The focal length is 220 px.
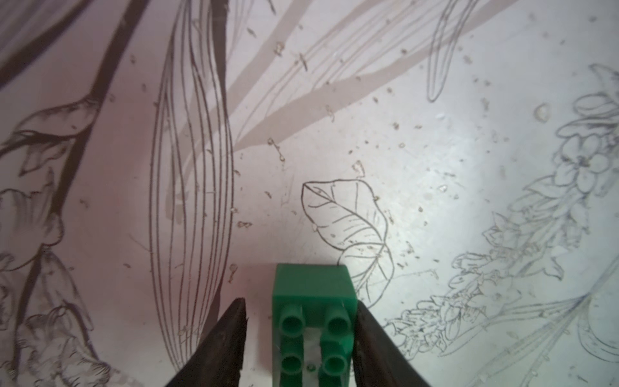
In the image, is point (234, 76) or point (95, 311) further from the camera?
point (95, 311)

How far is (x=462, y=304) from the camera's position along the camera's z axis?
10.2cm

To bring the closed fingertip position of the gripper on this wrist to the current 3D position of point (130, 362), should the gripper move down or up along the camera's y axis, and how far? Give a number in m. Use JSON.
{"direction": "down", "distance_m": 0.033}

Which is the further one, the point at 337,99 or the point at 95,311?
the point at 95,311

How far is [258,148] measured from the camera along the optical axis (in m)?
0.087

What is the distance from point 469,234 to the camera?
0.094m

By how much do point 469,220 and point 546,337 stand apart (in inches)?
2.90

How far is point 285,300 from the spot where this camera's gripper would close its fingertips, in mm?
21

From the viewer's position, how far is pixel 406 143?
8.5 centimetres

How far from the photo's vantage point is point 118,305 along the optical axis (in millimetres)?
104

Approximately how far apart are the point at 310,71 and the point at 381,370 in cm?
9.4

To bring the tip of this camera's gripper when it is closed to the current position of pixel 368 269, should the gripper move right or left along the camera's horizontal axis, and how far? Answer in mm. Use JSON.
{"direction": "right", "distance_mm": 31}

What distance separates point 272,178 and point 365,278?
0.059 meters

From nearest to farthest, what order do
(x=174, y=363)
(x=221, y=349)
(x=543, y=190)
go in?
(x=221, y=349), (x=543, y=190), (x=174, y=363)

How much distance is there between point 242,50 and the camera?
7.9 centimetres

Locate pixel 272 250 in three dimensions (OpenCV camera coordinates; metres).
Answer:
(-0.012, 0.025, 0.096)

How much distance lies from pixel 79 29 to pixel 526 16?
15.8 cm

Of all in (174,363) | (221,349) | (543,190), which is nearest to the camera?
(221,349)

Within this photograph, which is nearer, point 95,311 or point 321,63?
point 321,63

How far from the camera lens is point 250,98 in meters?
0.082

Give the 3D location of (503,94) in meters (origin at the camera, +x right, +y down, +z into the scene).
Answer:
(0.076, -0.033, 0.081)

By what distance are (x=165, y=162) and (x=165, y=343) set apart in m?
0.086

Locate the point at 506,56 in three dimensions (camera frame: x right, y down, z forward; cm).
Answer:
(7.5, -4.5, 7.8)

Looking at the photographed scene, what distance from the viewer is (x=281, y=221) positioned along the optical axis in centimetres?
9.3

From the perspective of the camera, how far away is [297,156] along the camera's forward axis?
8.7 cm

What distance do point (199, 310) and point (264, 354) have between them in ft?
0.128

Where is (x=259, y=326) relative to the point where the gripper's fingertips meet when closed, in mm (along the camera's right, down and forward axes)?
(-20, 12, 10)
